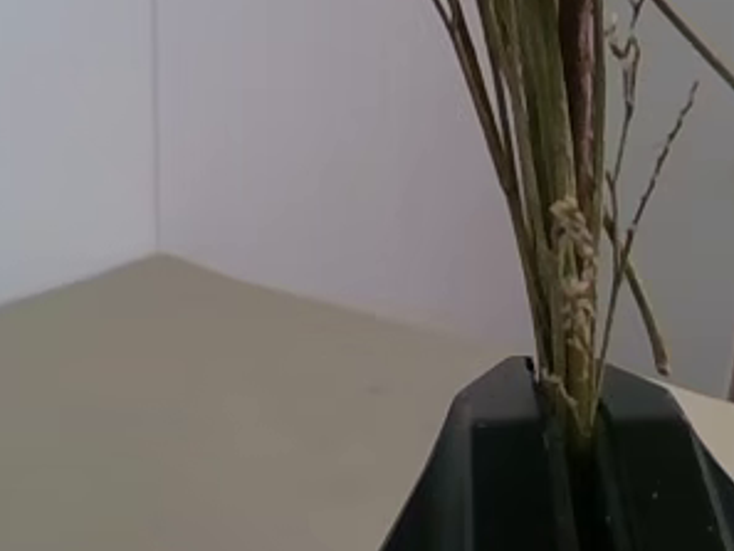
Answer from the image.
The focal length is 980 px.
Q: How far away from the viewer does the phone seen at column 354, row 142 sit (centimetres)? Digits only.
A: Not found
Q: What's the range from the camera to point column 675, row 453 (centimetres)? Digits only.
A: 7.3
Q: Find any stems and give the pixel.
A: column 572, row 208
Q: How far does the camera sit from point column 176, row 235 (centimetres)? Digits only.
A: 84.0
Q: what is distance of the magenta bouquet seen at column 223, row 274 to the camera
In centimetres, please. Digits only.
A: Not in this picture
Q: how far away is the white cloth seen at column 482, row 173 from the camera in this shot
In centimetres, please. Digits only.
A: Not in view
